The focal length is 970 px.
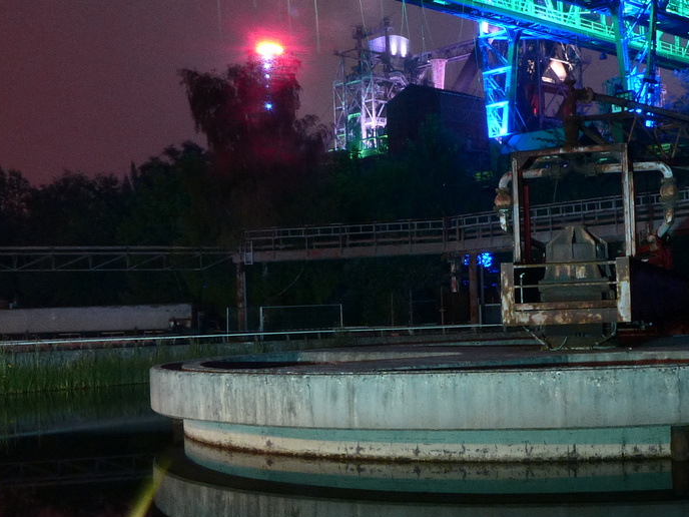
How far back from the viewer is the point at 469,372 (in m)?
8.99

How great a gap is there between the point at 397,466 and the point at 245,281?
117 ft

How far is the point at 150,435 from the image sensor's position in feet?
49.2

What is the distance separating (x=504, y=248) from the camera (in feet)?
123

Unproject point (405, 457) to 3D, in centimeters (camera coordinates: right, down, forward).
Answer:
(61, 203, 979)

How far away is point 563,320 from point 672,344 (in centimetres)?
254

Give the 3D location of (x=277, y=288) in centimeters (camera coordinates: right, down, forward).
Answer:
(-315, 146, 4789)

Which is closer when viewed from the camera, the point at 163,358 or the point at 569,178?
the point at 163,358

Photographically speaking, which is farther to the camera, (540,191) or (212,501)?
(540,191)

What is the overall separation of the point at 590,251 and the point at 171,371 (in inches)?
279

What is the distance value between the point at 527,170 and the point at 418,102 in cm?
5441

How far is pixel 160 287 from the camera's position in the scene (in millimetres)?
55007

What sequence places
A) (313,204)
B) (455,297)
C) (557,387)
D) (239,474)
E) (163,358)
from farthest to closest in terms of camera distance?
(313,204), (455,297), (163,358), (239,474), (557,387)

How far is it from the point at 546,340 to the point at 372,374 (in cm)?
590

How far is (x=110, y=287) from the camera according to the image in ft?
187

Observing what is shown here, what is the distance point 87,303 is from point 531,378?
164 ft

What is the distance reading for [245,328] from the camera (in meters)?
42.8

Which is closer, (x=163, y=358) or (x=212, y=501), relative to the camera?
(x=212, y=501)

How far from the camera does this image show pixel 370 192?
181 ft

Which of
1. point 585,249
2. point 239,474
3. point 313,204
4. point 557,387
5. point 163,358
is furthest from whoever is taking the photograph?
point 313,204

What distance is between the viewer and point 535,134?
57124 millimetres

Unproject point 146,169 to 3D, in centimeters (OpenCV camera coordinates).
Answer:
(-1346, -605, 7018)

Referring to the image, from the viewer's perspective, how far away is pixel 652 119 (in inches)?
857
